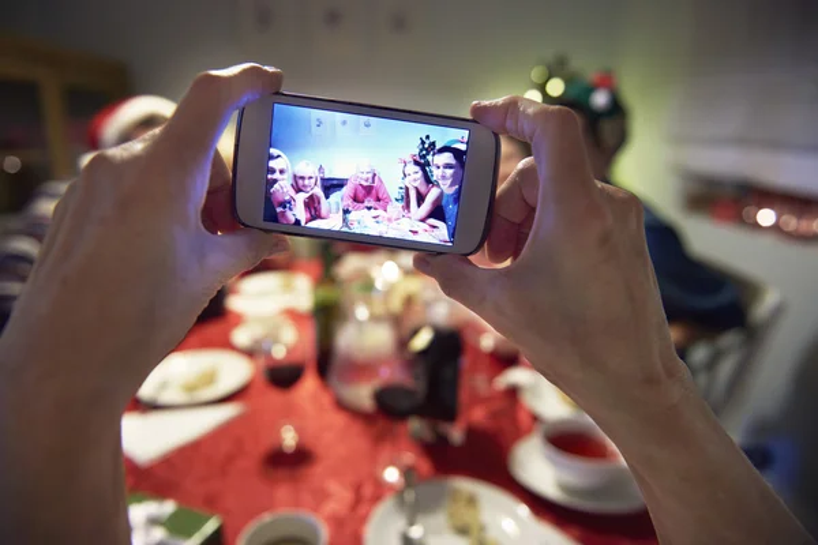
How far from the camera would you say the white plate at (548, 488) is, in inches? 28.5
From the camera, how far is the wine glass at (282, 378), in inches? 33.8
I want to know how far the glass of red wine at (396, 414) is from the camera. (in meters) 0.820
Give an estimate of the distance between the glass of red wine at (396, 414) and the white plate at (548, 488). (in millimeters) 227
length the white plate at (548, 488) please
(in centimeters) 17.9
